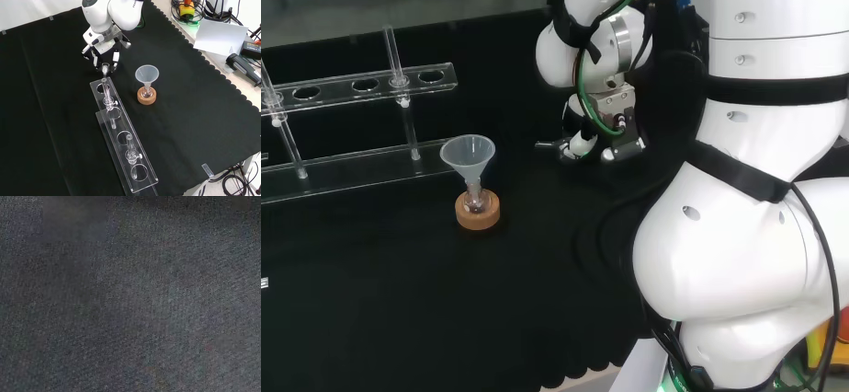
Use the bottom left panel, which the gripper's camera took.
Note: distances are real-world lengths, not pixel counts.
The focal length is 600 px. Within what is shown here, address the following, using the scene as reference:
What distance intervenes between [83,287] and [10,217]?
24mm

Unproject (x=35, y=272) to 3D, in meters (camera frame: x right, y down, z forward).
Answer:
(-0.019, -0.004, 0.118)

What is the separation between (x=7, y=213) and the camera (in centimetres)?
12.6

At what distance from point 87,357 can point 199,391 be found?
0.021 meters

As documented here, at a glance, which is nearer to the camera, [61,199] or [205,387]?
[205,387]

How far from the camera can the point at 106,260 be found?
12.1cm

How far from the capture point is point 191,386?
0.349 feet

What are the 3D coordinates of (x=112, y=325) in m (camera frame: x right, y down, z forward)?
(-0.003, 0.006, 0.112)

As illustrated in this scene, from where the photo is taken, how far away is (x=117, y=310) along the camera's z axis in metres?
0.114

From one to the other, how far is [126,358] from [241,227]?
4.1cm

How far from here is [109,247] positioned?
12.3cm

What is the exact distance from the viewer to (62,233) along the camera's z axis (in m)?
0.124

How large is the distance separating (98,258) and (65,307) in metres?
0.014

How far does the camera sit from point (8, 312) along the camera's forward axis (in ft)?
0.368

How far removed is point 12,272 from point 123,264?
0.073 feet

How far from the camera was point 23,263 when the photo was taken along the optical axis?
11.9 cm

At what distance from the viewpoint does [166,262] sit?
12.2cm

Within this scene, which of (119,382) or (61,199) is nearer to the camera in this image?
(119,382)

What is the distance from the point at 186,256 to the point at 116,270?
0.015 metres

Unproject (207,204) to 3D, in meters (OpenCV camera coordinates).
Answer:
(0.017, -0.020, 0.133)
